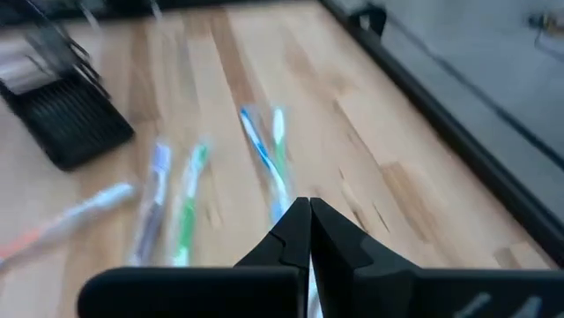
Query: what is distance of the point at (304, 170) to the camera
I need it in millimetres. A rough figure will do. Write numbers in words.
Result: three hundred five millimetres
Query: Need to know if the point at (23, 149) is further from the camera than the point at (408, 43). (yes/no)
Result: no
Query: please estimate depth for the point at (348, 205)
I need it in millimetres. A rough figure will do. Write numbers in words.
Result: two hundred seventy-nine millimetres
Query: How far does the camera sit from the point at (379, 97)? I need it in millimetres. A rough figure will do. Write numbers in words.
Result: three hundred eighty-seven millimetres
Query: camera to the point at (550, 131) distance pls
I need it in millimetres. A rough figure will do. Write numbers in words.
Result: one thousand six hundred seventy-six millimetres
